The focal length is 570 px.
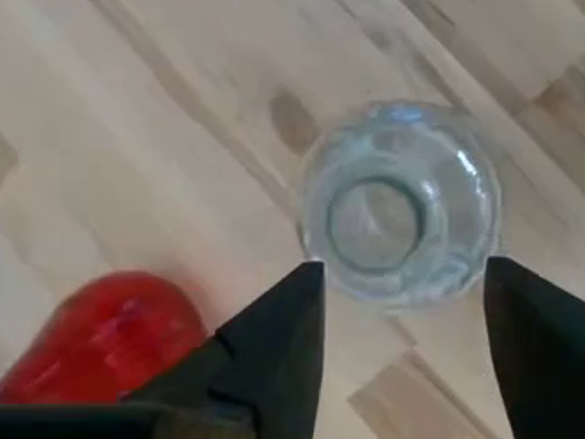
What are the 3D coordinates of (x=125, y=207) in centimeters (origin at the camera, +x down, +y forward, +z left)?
(-0.6, 27.9, 7.7)

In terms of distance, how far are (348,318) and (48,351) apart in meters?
0.117

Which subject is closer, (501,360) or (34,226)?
(501,360)

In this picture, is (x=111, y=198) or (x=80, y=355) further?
(x=111, y=198)

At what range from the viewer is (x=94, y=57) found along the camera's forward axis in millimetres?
271

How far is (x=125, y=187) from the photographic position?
277 mm

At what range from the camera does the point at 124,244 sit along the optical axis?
0.283m

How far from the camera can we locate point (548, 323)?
75 mm

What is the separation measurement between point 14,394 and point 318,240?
0.419 feet

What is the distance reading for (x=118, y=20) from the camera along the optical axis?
0.263 m

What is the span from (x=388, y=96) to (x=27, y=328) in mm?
223

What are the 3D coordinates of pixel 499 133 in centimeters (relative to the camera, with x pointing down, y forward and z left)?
(-3.3, 21.1, -8.0)

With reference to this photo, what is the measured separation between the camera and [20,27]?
0.931ft

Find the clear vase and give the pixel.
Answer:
(399,207)

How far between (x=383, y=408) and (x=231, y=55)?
0.165 m

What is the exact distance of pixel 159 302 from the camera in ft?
0.839

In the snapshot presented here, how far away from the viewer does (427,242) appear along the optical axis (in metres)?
0.138

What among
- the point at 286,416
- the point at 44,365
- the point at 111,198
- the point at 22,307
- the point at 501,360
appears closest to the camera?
the point at 286,416
